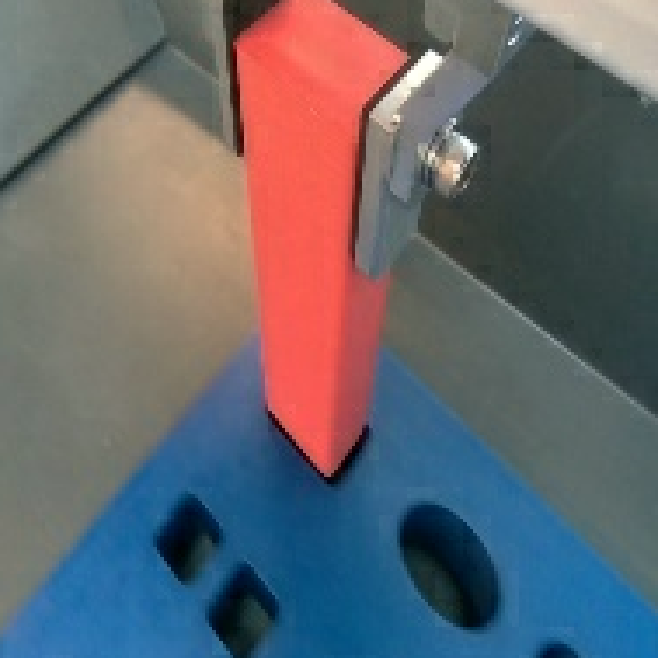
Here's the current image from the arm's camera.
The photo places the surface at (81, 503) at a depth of 27.7 cm.
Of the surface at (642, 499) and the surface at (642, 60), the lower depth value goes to the surface at (642, 60).
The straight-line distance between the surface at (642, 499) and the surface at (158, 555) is 24.9 cm.
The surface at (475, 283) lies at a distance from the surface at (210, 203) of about 17.8 cm.
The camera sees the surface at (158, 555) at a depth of 22.3 cm.
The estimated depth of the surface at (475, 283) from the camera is 35.2 cm.
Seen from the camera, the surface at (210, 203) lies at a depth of 36.3 cm.
